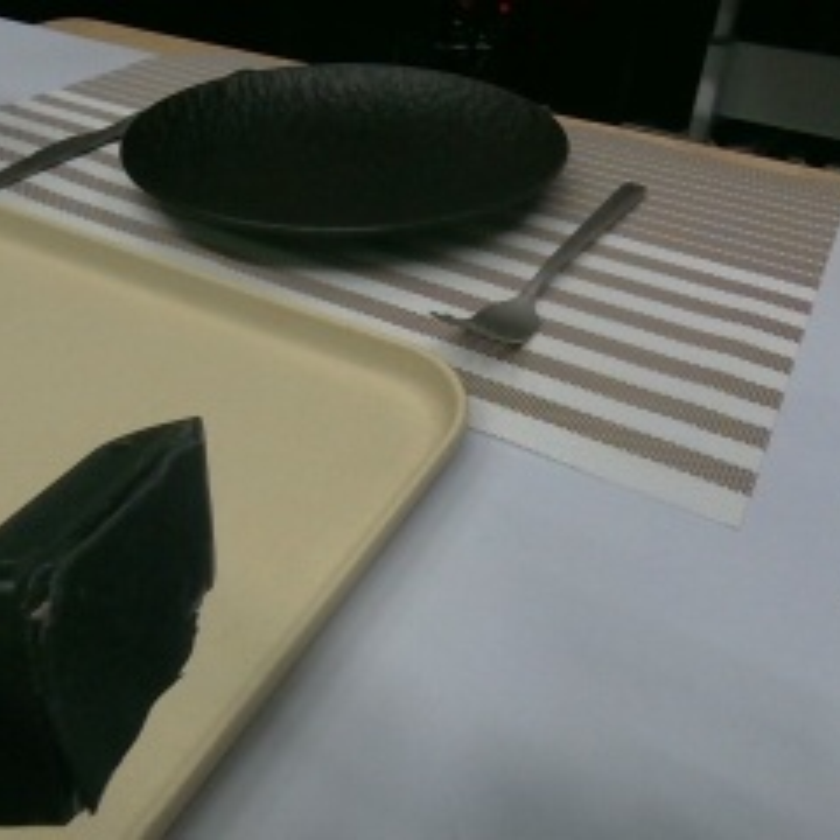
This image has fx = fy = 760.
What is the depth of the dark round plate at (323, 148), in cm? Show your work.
Physical size ~ 20.1 cm
Edge pixels: (124, 148), (565, 148)
Apparent size = 565 - 124 = 441 px
Depth = focal length * physical size / apparent size = 760 * 20.1 / 441 = 34.6 cm
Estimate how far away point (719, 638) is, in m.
0.184
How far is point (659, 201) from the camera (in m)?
0.372
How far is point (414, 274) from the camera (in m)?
0.307
